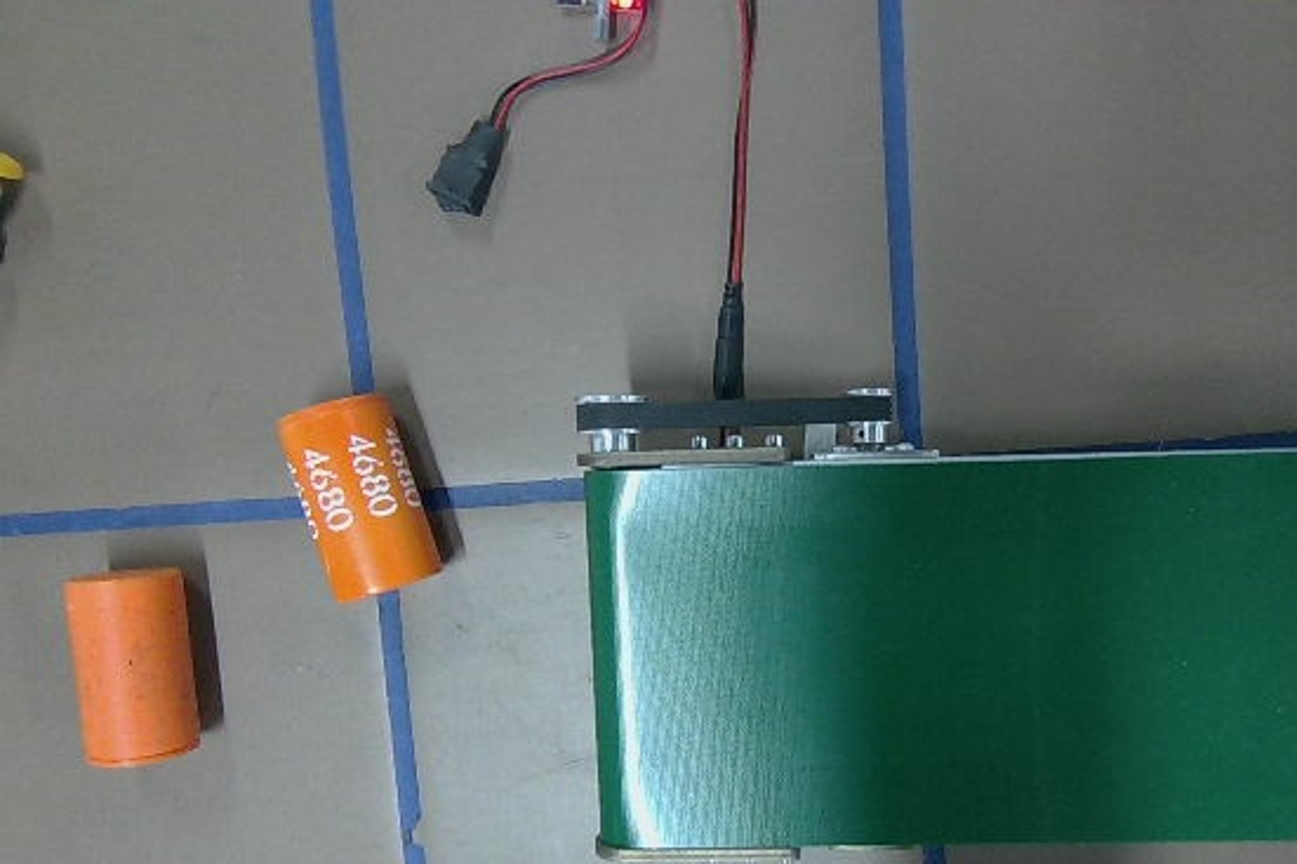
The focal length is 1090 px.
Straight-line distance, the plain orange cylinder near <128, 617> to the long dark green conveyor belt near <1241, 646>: 45.3 cm.
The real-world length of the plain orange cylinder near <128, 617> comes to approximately 8.3 cm.
